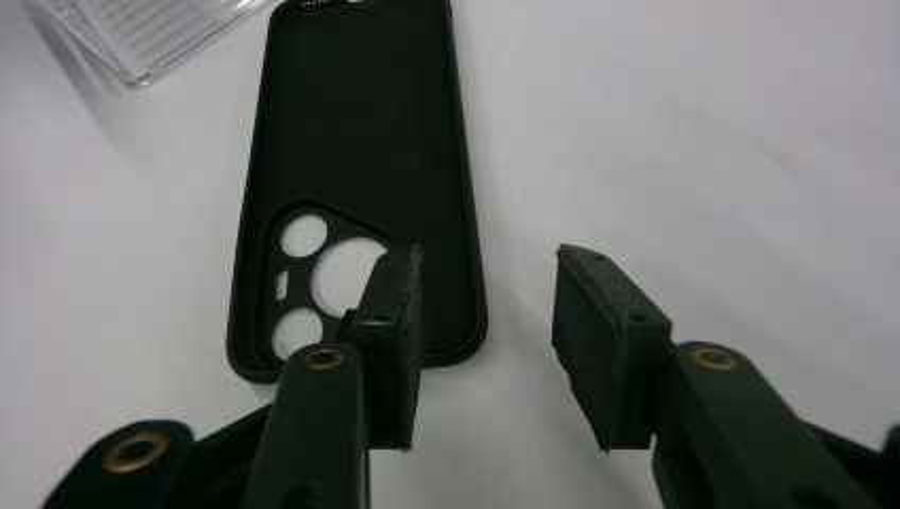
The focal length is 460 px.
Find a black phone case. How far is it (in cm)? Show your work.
Pixel: (361, 158)
Edges: (247, 190), (472, 190)
Size in pixels = 472 - 247 = 225 px
Real size ≈ 8.6 cm
Depth = focal length · real size / size in pixels = 460 · 8.6 / 225 = 17.6 cm
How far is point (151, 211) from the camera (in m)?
0.18
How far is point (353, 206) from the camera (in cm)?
16.6
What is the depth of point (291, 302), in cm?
15.5
